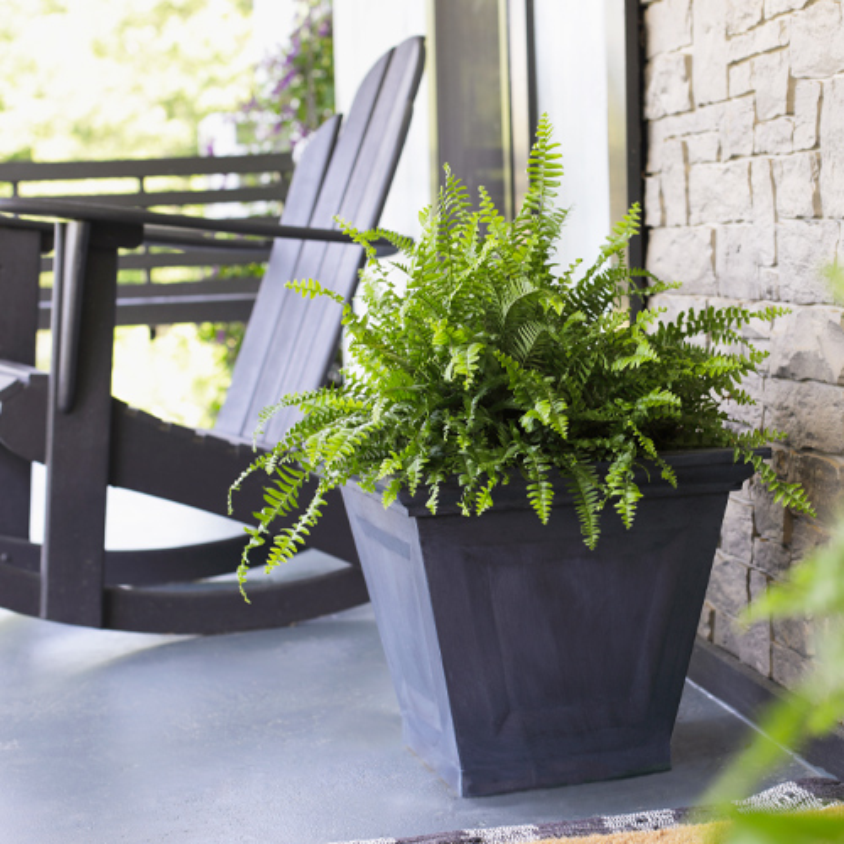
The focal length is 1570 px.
Need the planter rim at column 649, row 481's length. I need it in centimetres. A rough figure will do. 51
Need the chair backrest slat at column 343, row 194's length. I need it in centimetres. A rough figure will do. 81
Determine whether the potted fern at column 539, row 483 is narrower than 200 cm. yep
Do you know how wide the dark square planter at column 542, row 627 is in centimetres? A rough figure will do. 40
Depth estimate for the planter rim at column 649, row 481, please. I need it in centimetres. A rough figure will do. 188
